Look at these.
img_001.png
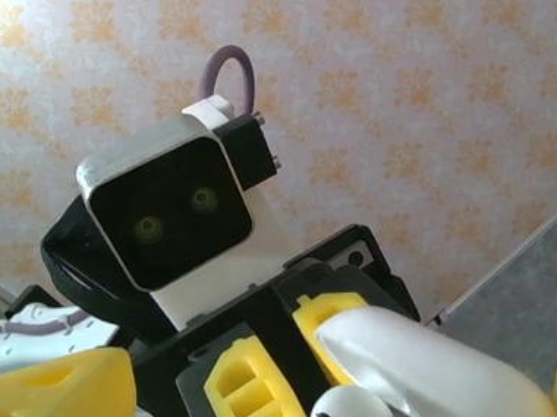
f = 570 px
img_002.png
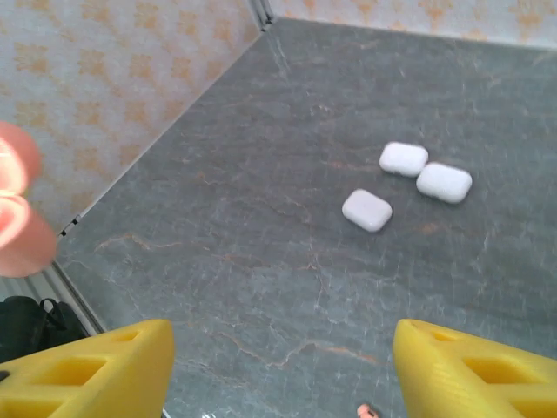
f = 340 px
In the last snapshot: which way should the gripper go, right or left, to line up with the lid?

left

